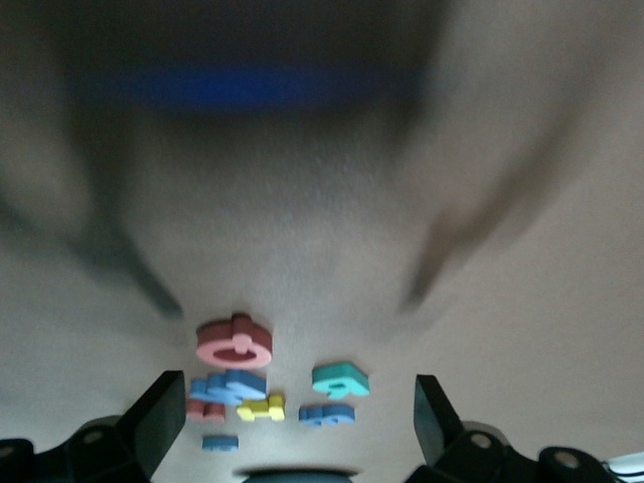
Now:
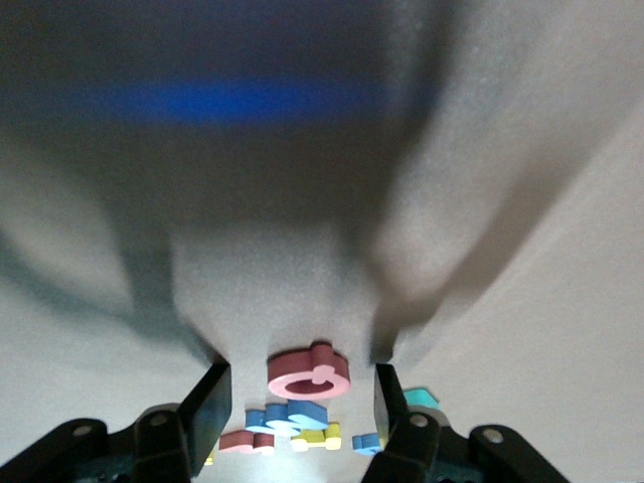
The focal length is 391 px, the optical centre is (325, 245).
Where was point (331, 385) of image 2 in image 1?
[254, 355]
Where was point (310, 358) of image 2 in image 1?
[232, 330]
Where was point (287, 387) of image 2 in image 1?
[215, 355]
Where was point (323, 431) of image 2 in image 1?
[267, 401]
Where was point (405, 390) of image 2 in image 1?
[333, 364]
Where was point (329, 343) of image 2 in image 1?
[248, 315]
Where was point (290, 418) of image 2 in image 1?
[228, 385]
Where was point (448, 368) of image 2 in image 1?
[366, 343]
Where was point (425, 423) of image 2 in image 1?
on the gripper
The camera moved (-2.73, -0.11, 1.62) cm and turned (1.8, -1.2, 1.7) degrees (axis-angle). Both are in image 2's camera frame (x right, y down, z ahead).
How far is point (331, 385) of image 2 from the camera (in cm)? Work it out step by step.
Match in image 1: (254, 355)
Lens distortion: small
Corrected for the turn = (254, 355) rotated by (-1.8, 1.2, -1.7) degrees = (265, 370)
Parallax in x = 265 - 331 = -66 px
Pixels from centre = 265 - 325 = -60 px
Depth = (focal length · move right - pixels from centre · move ahead) / parallax = (391 · (-2.73) - (-60) · 1.62) / (-66) = (-1067.43 - (-97.2)) / (-66) = -970.23 / (-66) = 14.7 cm
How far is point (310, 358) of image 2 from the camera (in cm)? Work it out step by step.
Match in image 1: (232, 330)
Lens distortion: small
Corrected for the turn = (232, 330) rotated by (-1.8, 1.2, -1.7) degrees = (243, 345)
Parallax in x = 243 - 310 = -67 px
Pixels from centre = 243 - 325 = -82 px
Depth = (focal length · move right - pixels from centre · move ahead) / parallax = (391 · (-2.73) - (-82) · 1.62) / (-67) = (-1067.43 - (-132.84)) / (-67) = -934.59 / (-67) = 13.9 cm
